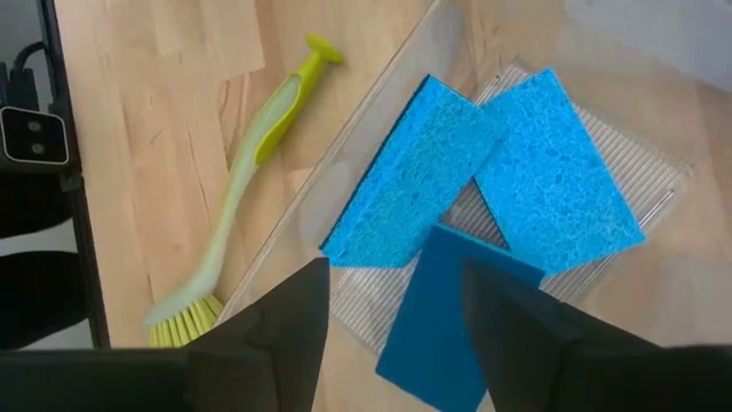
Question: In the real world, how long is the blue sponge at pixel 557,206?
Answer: 100 millimeters.

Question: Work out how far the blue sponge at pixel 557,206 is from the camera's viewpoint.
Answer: 199 millimeters.

